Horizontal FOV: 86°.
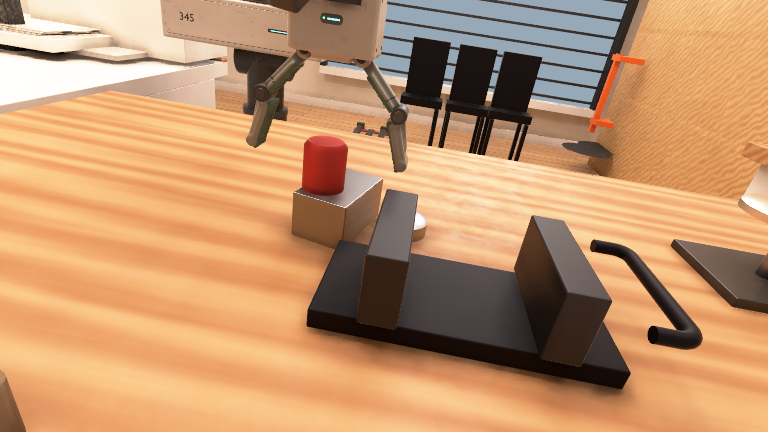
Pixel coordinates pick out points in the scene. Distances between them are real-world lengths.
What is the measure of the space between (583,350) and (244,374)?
23.0 centimetres

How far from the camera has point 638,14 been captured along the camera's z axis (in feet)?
11.91

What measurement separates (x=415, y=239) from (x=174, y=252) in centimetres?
24.1

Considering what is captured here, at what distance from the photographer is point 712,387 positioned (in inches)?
12.55

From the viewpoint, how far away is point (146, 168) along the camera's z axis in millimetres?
530

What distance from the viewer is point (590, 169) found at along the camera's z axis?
364.1 centimetres

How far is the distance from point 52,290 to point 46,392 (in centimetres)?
10.3

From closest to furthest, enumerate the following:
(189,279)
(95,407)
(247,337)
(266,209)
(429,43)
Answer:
(95,407), (247,337), (189,279), (266,209), (429,43)

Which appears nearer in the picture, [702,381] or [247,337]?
[247,337]

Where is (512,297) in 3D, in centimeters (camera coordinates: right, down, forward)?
(11.2, 7.1, 35.7)

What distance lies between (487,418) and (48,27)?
150.5cm

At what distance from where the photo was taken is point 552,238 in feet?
1.10

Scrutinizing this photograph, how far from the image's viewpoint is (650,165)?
277.0cm

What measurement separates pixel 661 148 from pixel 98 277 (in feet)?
10.33

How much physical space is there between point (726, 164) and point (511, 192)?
2137 millimetres

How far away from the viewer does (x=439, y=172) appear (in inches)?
26.60

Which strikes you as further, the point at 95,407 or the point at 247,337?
the point at 247,337

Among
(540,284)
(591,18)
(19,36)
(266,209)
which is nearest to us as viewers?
(540,284)

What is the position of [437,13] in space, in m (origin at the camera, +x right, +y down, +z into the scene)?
(0.494, -1.871, 3.798)

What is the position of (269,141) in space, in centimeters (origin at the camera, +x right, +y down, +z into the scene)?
(-19.3, -12.6, 69.5)

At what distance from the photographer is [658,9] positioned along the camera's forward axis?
3037 millimetres

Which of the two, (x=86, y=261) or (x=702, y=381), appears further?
(x=86, y=261)

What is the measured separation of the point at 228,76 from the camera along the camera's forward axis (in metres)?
4.32
